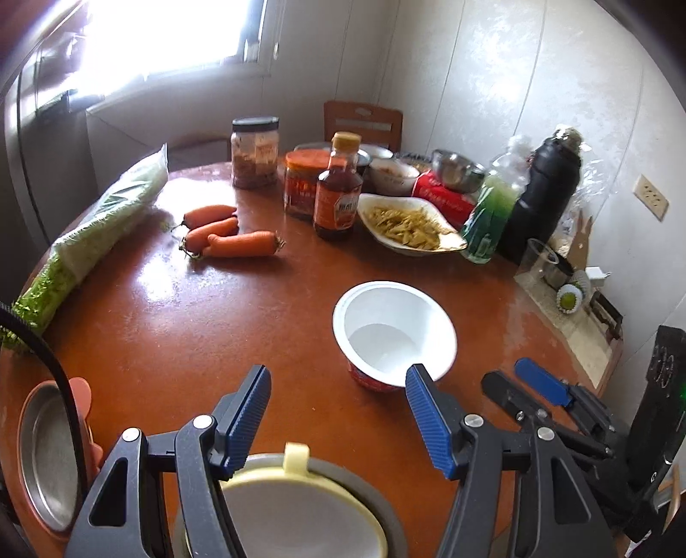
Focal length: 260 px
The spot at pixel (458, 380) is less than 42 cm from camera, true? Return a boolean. True
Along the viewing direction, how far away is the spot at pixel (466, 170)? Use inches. 15.4 in.
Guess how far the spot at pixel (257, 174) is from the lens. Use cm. 45.3 cm.
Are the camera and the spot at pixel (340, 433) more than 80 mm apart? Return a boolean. True
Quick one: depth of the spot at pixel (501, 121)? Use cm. 64.8 cm.
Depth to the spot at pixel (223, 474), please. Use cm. 6.1 cm.
